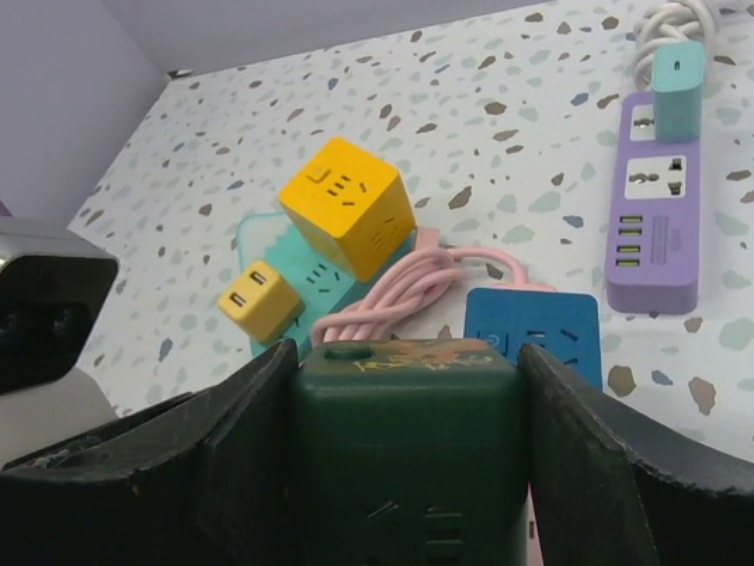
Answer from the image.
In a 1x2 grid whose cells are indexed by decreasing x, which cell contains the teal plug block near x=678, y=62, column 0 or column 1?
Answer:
column 0
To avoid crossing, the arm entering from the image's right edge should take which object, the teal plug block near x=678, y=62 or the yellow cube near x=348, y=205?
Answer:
the teal plug block
